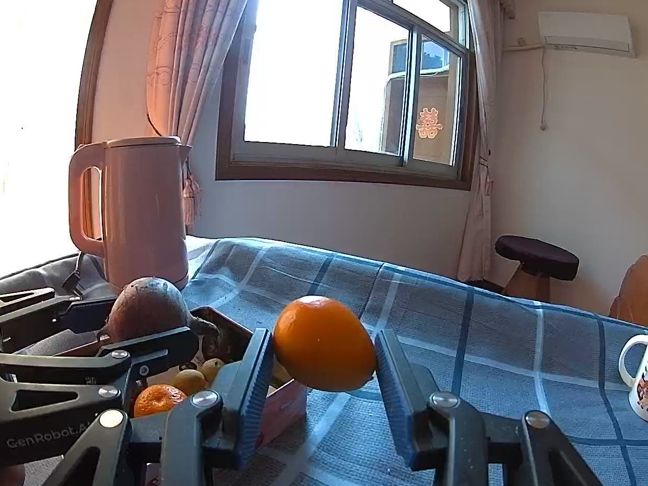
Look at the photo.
<question>If the gripper always grabs whichever remaining object is closest to the camera, would it grab the red fruit at [145, 309] earlier than the kettle?</question>
<answer>yes</answer>
<question>In a Cartesian frame with y pointing up over the image, would subtracting the y of the orange at [325, 343] from the y of the kettle give a positive or negative number?</question>
<answer>positive</answer>
<question>If a printer prints this photo starting from its bottom edge, which of the kettle or the orange at [325, 343] gets printed first?</question>
<answer>the orange</answer>
<question>If the orange at [325, 343] were knocked directly away from the kettle, would it slide toward the left or right edge of the picture?</question>
<answer>right</answer>
<question>Spin the picture a full turn in its own plane. Which side of the orange at [325, 343] is the kettle on then, left or right?</question>
<answer>left</answer>
<question>Is the strip of image to the left of the red fruit at [145, 309] wider than the strip to its right?</question>
<answer>no</answer>
